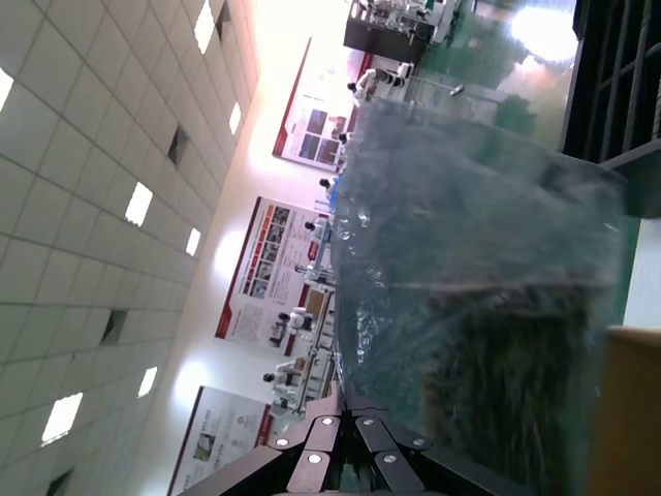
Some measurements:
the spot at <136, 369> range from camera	6.77 m
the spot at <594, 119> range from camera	0.57 m
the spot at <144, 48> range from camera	4.43 m
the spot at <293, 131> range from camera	8.23 m
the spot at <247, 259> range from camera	8.01 m
